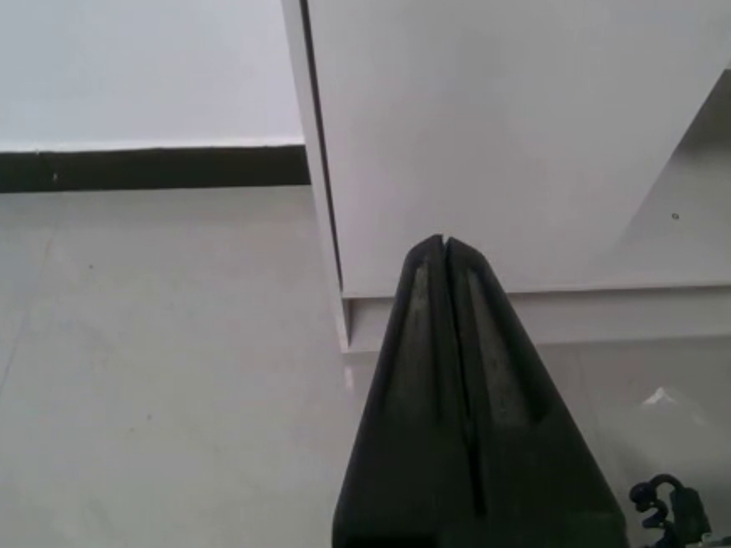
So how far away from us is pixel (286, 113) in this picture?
approx. 72.0 cm
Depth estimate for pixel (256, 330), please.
approx. 69.1 cm
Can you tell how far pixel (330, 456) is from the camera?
approx. 61.0 cm
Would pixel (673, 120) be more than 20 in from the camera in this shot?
no
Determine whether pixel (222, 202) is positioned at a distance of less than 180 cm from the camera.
yes
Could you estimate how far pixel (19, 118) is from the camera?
approx. 72.1 cm
